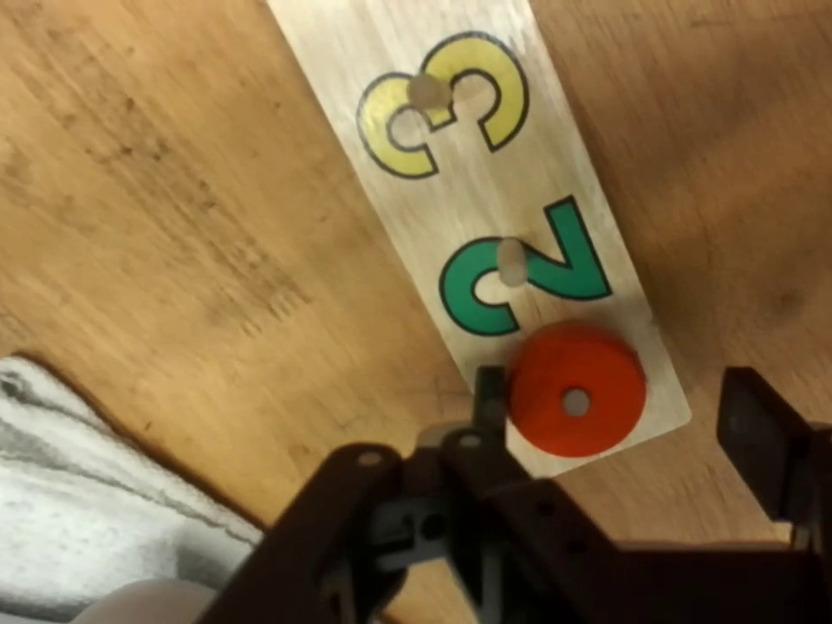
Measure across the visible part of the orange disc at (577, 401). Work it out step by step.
True size ≈ 3.5 cm
Edges: (577, 323), (577, 457)
Size in the image = 457 - 323 = 134 px
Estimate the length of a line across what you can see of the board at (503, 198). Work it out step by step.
True size ≈ 5.6 cm
Edges: (397, 253), (588, 155)
Size in the image = sqrt((588 - 397)^2 + (253 - 155)^2) = 215 px
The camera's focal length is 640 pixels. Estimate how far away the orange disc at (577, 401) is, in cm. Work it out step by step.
Distance from the camera = focal length * true size / size in the image = 640 * 3.5 / 134 = 16.7 cm
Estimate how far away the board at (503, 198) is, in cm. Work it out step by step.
Distance from the camera = focal length * true size / size in the image = 640 * 5.6 / 215 = 16.7 cm
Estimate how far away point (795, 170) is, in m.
0.166
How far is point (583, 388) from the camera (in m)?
0.161
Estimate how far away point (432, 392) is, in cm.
18.7
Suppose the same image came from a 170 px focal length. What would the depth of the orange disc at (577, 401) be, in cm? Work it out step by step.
Distance from the camera = focal length * true size / size in the image = 170 * 3.5 / 134 = 4.4 cm
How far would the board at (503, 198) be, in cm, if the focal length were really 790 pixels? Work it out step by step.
Distance from the camera = focal length * true size / size in the image = 790 * 5.6 / 215 = 20.6 cm
